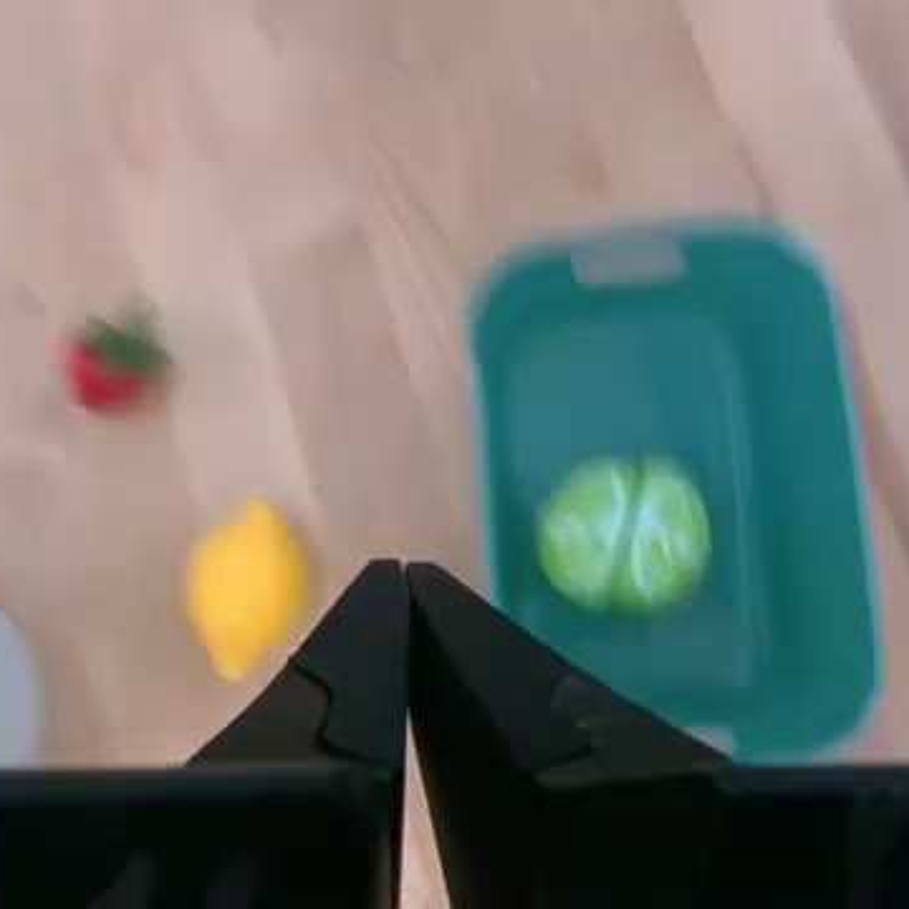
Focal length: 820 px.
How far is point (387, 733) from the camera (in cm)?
6.3
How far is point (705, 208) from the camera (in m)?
0.30
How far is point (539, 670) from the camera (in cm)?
7.4
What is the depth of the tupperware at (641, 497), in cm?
25.3
